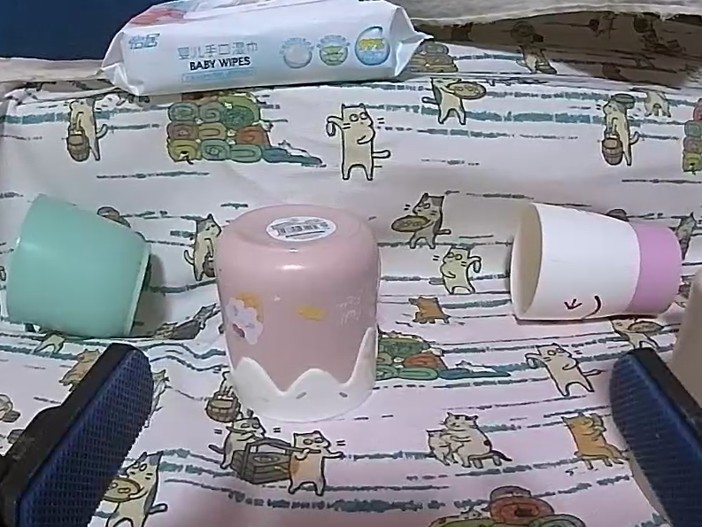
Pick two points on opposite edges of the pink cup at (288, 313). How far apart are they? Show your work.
Physical span ≈ 7.6 cm
Endpoints: (221, 313), (376, 313)
Span in pixels = 376 − 221 = 155 px
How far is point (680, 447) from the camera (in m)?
0.07
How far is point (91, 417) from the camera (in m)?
0.08
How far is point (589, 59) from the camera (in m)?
0.49
